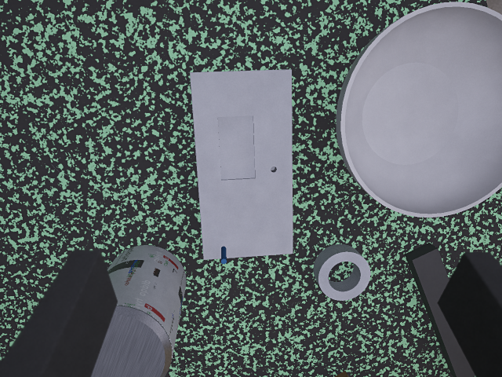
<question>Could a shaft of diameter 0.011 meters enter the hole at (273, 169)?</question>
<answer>no</answer>
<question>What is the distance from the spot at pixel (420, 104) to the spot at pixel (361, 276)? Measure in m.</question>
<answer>approx. 0.169 meters</answer>
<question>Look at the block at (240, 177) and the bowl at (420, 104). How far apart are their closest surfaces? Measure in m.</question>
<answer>approx. 0.036 meters</answer>
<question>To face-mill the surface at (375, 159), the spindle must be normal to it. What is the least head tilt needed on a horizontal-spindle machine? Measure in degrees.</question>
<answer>approx. 61°</answer>
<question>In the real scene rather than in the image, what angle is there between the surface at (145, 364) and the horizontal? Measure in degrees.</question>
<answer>approx. 0°</answer>
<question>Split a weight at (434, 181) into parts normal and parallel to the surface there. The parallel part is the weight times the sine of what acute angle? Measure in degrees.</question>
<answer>approx. 40°</answer>
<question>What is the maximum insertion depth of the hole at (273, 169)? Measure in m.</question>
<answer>approx. 0.010 meters</answer>
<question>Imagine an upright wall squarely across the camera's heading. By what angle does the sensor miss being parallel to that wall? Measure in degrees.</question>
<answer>approx. 76°</answer>
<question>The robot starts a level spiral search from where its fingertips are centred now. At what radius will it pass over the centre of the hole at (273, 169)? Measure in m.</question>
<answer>approx. 0.030 meters</answer>
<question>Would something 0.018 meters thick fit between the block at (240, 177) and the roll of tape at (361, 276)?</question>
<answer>yes</answer>
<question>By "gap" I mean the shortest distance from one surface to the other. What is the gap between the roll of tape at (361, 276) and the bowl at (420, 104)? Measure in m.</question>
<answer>approx. 0.059 meters</answer>
